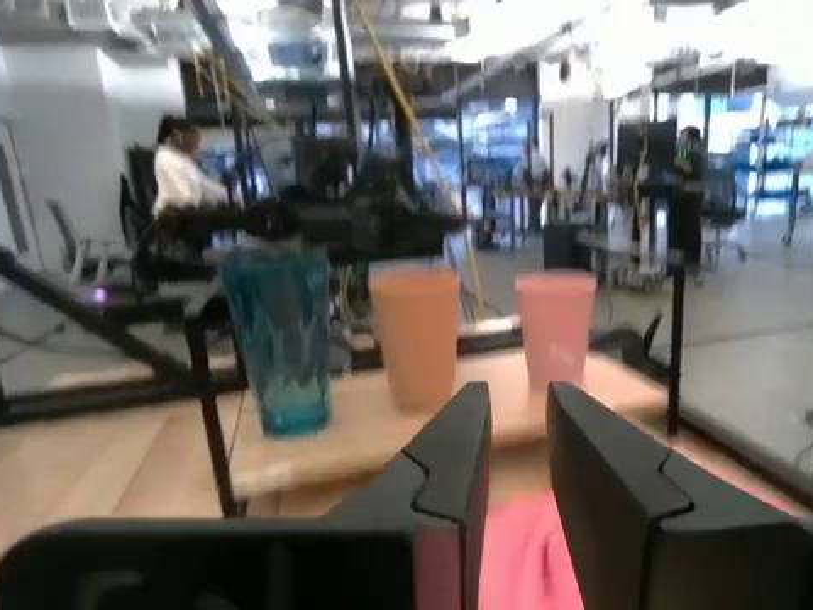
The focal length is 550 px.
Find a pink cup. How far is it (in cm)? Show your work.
Location: (554, 295)
Edges: (523, 333), (590, 324)
Span in pixels = √((590 − 523)² + (333 − 324)²) = 68 px
Actual span ≈ 6.8 cm
Depth = focal length × actual span / span in pixels = 550 × 6.8 / 68 = 55.0 cm
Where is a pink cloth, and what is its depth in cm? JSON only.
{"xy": [529, 576], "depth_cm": 33.9}
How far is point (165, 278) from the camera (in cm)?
79.7
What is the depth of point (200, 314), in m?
0.387
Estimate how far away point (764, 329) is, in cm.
347.9
